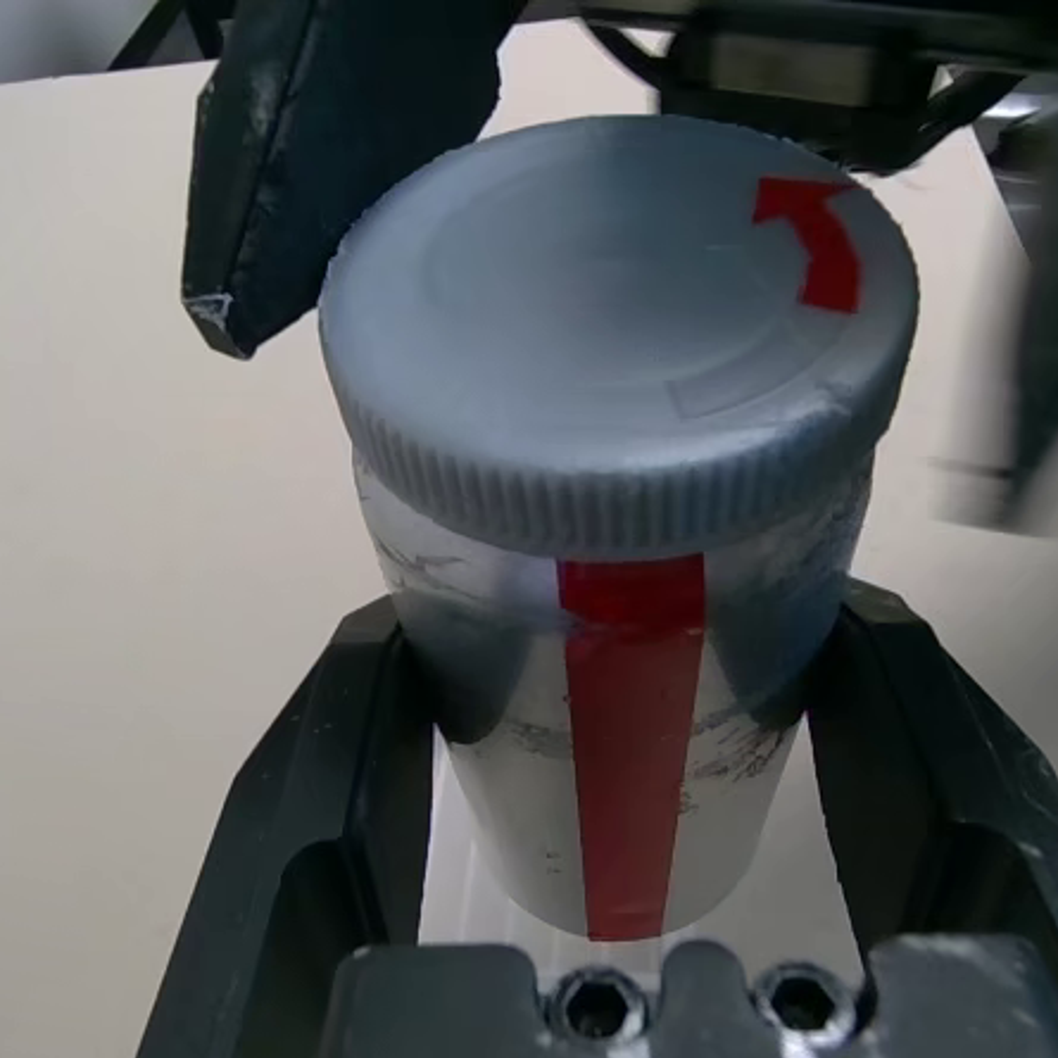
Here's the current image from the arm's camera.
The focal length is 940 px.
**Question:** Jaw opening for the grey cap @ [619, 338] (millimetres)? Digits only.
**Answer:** 46

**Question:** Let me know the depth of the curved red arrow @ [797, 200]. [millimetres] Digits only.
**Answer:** 79

